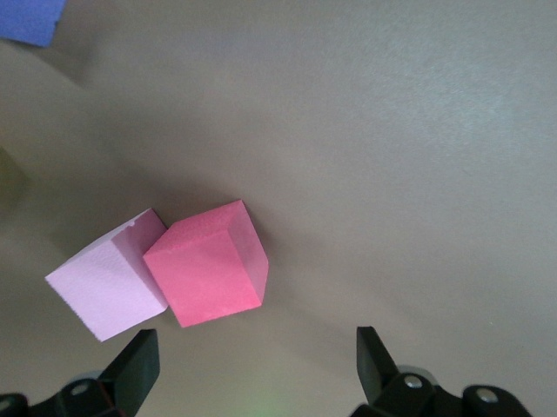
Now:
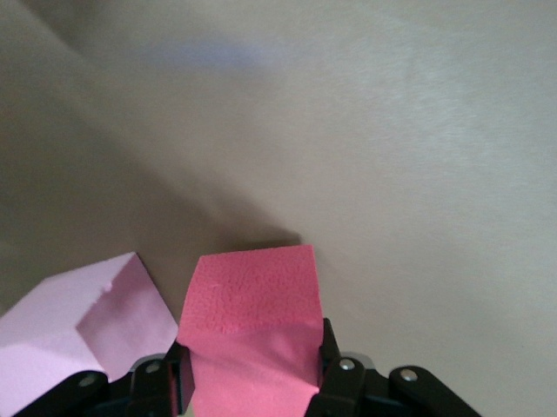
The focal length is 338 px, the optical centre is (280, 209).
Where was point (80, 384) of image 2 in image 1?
on the gripper
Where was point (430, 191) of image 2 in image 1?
[334, 138]
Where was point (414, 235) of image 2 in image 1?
[332, 174]
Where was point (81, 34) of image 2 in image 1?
[82, 75]
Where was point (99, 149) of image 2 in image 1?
[104, 148]
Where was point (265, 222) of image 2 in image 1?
[221, 181]
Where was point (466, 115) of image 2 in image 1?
[344, 78]
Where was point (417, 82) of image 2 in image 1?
[301, 61]
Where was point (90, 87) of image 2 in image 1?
[92, 107]
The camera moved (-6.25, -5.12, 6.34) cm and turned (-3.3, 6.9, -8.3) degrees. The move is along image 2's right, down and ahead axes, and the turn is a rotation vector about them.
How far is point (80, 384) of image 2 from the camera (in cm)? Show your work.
Match in image 1: it moves with the camera, so can't triangulate
Depth ≈ 10.3 cm
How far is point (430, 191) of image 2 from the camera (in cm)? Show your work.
Match in image 1: (334, 138)
Lens distortion: small
Corrected for the turn = (334, 138) rotated by (3.3, -6.9, 8.3) degrees = (304, 124)
Shift in x = 304 − 430 = -126 px
Pixels from centre = 304 − 280 = 24 px
Depth = (focal length × move right − pixels from centre × move ahead) / shift = (338 × (-6.25) − 24 × 6.34) / (-126) = (-2112.5 − 152.16) / (-126) = -2264.66 / (-126) = 18.0 cm
